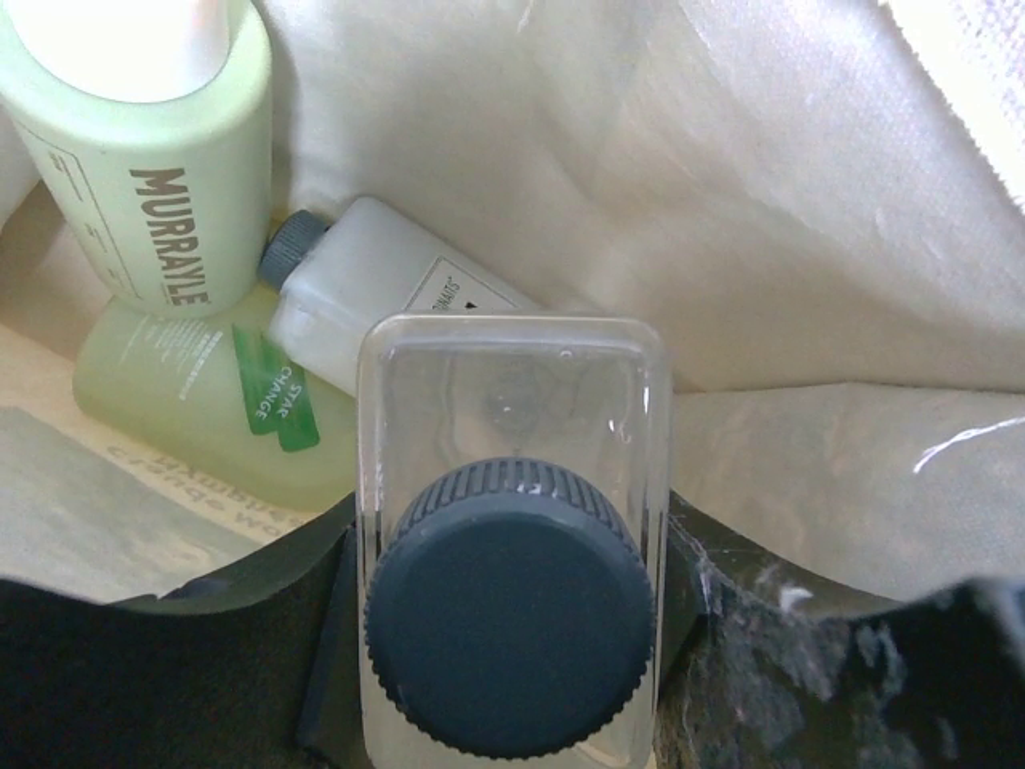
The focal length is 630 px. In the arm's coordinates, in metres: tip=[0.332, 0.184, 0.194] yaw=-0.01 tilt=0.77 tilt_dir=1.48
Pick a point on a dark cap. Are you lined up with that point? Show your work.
Dark cap: pixel (510, 601)
Where the gripper would land if it went straight down: (515, 470)
Error right in the picture: about -0.005 m
Error up in the picture: about 0.000 m
Picture right, in the arm's axes = (cos(yaw), sin(yaw)) = (cos(-0.01), sin(-0.01)) = (1.000, -0.010)
Picture up, in the arm's axes = (-sin(yaw), cos(yaw)) = (0.010, 1.000)
Move = error right * picture right + error up * picture up = -0.005 * (1.000, -0.010) + 0.000 * (0.010, 1.000) = (-0.005, 0.000) m
New position = tip + move = (0.332, 0.184) + (-0.005, 0.000) = (0.327, 0.184) m
Length of the move = sqrt((-0.005)^2 + 0.000^2) = 0.005 m
Lined up (within 0.02 m)? 0.005 < 0.02, so yes
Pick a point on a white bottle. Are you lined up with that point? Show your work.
White bottle: pixel (346, 276)
Where the gripper would land if it went straight down: (515, 470)
Error right in the picture: about -0.060 m
Error up in the picture: about 0.053 m
Picture right, in the arm's axes = (cos(yaw), sin(yaw)) = (cos(-0.01), sin(-0.01)) = (1.000, -0.010)
Picture up, in the arm's axes = (-sin(yaw), cos(yaw)) = (0.010, 1.000)
Move = error right * picture right + error up * picture up = -0.060 * (1.000, -0.010) + 0.053 * (0.010, 1.000) = (-0.059, 0.054) m
New position = tip + move = (0.332, 0.184) + (-0.059, 0.054) = (0.273, 0.238) m
Length of the move = sqrt((-0.059)^2 + 0.054^2) = 0.080 m
Lined up (within 0.02 m)? 0.080 >= 0.02, so no
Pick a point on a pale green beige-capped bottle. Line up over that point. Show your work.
Pale green beige-capped bottle: pixel (136, 103)
Where the gripper would land if it went straight down: (515, 470)
Error right in the picture: about -0.092 m
Error up in the picture: about 0.090 m
Picture right, in the arm's axes = (cos(yaw), sin(yaw)) = (cos(-0.01), sin(-0.01)) = (1.000, -0.010)
Picture up, in the arm's axes = (-sin(yaw), cos(yaw)) = (0.010, 1.000)
Move = error right * picture right + error up * picture up = -0.092 * (1.000, -0.010) + 0.090 * (0.010, 1.000) = (-0.091, 0.091) m
New position = tip + move = (0.332, 0.184) + (-0.091, 0.091) = (0.241, 0.275) m
Length of the move = sqrt((-0.091)^2 + 0.091^2) = 0.129 m
Lined up before moving (within 0.02 m)? 0.129 >= 0.02, so no
